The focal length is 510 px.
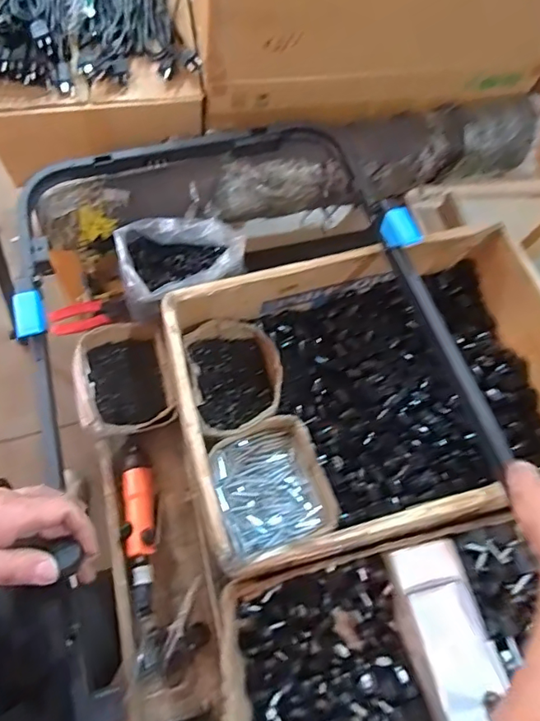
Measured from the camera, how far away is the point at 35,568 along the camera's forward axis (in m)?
0.440

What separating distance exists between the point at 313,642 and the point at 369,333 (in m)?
0.426

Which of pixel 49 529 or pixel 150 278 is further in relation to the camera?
pixel 150 278

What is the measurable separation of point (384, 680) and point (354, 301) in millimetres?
502

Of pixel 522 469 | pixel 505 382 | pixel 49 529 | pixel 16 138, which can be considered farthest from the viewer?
pixel 505 382

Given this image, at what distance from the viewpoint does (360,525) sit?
24.31 inches

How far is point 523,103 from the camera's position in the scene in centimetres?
84.0

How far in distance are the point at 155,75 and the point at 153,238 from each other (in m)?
0.255

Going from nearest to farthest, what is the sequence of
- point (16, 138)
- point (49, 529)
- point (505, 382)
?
point (49, 529) < point (16, 138) < point (505, 382)

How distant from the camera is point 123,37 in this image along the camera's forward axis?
0.730m

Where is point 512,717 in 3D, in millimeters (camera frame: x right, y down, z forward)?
(141, 207, 365)

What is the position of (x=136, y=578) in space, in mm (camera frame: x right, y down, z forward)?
(-187, 280, 726)

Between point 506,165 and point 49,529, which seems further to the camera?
point 506,165

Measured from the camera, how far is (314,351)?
839mm

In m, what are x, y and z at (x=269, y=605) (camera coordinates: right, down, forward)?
(-0.009, 0.304, 0.726)

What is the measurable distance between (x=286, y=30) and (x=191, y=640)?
829 millimetres

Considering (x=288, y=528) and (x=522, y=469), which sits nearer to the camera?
(x=522, y=469)

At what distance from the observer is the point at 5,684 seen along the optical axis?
1.568ft

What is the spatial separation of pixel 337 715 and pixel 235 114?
0.813 meters

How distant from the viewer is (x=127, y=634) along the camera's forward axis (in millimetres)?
720

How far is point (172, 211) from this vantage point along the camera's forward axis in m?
0.747

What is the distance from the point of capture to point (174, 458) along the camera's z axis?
86.1 centimetres

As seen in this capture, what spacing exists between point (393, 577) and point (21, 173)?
0.792 m
